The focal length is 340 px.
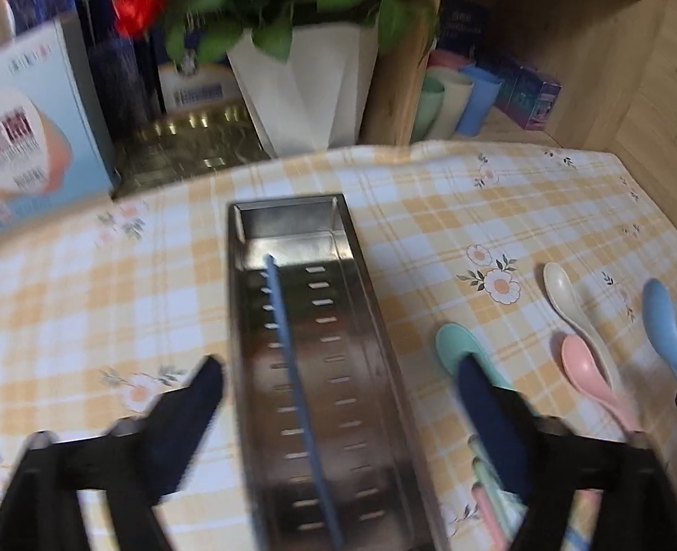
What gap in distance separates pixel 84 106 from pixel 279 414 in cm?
38.2

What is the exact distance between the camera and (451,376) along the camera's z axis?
0.765 feet

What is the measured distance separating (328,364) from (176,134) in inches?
16.39

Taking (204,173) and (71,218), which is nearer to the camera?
(71,218)

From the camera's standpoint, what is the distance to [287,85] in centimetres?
28.2

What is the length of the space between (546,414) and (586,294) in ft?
0.49

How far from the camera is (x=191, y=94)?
47.1 centimetres

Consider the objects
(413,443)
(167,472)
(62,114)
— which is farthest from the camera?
(62,114)

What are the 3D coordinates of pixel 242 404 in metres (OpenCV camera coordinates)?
(-0.052, 0.070, 0.172)

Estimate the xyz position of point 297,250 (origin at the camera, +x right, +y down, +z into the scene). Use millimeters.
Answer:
(-35, -21, 292)

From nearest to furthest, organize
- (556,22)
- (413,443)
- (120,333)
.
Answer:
(413,443), (120,333), (556,22)

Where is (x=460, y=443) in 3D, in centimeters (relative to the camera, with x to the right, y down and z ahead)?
(8.3, 11.5, 20.3)

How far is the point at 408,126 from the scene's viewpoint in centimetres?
35.3

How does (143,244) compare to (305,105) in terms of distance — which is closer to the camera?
(143,244)

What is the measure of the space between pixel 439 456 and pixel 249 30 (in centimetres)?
34.1

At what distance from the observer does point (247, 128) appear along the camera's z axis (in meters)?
0.45

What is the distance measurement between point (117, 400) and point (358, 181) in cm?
29.5

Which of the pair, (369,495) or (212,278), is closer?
(369,495)

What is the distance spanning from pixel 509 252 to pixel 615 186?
0.37 meters

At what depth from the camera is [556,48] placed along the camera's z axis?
45.2cm

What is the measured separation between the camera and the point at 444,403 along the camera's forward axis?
220mm

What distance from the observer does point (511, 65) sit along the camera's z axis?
20.33 inches

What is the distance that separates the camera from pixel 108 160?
0.35m
